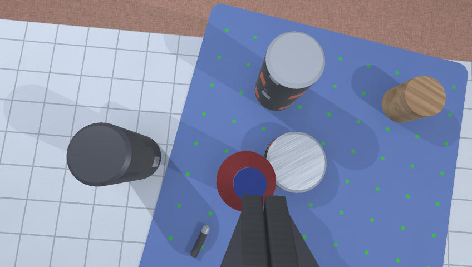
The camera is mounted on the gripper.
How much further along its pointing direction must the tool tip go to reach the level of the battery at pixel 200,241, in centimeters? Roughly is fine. Approximately 15 centimeters.
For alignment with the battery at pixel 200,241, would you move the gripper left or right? Left.
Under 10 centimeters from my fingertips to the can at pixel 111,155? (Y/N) N.
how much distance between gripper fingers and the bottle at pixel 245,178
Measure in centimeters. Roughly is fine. Approximately 11 centimeters.
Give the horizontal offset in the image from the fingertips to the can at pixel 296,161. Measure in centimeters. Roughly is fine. Right: 6 centimeters.
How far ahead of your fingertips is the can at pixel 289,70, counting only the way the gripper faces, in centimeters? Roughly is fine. Approximately 19 centimeters.
